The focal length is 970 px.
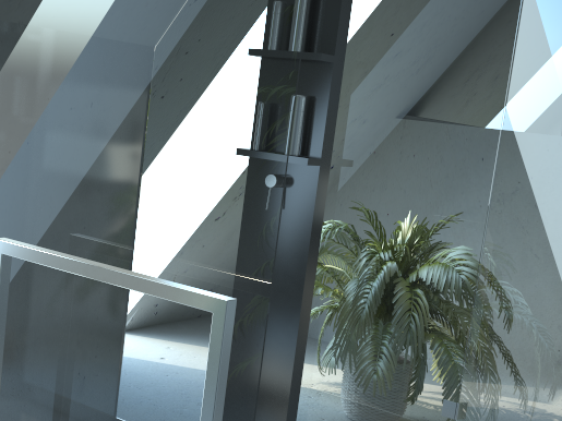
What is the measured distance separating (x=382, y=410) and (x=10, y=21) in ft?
4.91

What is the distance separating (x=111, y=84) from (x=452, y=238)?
1113 millimetres

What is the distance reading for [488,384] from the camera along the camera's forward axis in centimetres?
242

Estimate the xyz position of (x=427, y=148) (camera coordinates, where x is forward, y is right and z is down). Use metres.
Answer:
(2.72, 0.40, -0.17)

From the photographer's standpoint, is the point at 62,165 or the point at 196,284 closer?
the point at 196,284

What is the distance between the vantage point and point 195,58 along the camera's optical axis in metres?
1.89

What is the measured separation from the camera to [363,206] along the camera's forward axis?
2.83 meters

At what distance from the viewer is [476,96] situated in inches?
104

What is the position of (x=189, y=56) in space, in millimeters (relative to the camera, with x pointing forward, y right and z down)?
(1898, -180, -302)

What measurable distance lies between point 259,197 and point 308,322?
1.18 m

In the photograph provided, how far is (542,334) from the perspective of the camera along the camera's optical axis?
2.06 metres

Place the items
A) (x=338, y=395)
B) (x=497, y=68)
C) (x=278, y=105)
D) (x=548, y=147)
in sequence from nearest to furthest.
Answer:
(x=278, y=105) < (x=548, y=147) < (x=497, y=68) < (x=338, y=395)

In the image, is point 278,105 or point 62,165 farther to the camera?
point 62,165

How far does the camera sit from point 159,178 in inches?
76.6

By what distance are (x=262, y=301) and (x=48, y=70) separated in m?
0.74

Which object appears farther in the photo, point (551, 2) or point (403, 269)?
point (403, 269)

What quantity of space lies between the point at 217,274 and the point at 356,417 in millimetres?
1150

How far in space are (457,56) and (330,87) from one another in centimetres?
37

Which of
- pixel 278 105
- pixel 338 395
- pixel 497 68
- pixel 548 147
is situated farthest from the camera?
pixel 338 395

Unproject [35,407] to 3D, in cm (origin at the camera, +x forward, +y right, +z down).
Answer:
(216, -56, 45)

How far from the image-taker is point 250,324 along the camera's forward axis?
1.83 metres

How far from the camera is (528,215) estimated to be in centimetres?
227

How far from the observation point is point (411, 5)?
274 centimetres
